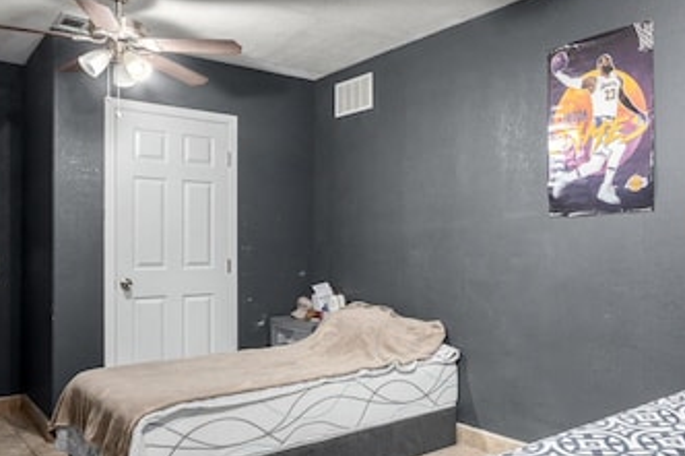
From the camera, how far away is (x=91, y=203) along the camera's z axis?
154 inches

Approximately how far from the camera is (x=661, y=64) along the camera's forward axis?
2517 mm

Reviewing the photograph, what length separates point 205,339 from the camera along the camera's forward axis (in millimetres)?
4327

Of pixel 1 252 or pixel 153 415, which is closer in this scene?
pixel 153 415

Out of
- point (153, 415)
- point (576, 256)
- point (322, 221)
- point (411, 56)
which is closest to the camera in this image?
point (153, 415)

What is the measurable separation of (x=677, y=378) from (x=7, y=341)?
4.30m

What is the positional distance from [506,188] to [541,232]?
1.11 ft

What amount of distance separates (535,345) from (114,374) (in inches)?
83.2

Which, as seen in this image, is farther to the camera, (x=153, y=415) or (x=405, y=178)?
(x=405, y=178)

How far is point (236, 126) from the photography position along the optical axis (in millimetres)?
4470

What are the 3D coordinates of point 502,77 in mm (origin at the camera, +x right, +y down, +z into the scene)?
(903, -838, 3251)

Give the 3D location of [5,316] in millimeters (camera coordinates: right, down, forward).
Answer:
(-2348, 636, 4439)

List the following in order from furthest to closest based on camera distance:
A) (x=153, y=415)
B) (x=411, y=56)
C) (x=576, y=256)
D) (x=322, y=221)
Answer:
(x=322, y=221) → (x=411, y=56) → (x=576, y=256) → (x=153, y=415)

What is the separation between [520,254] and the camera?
3112 millimetres

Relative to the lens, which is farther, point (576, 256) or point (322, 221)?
point (322, 221)

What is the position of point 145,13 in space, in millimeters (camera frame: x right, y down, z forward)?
(-1099, -1215, 3559)

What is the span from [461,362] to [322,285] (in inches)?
54.1

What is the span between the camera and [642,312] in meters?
2.52

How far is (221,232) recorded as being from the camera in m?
4.43

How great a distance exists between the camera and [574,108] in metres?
2.85

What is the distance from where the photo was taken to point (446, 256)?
3568 mm

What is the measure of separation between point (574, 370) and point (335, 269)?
7.03ft

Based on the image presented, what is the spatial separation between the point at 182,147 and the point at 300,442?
7.69 feet
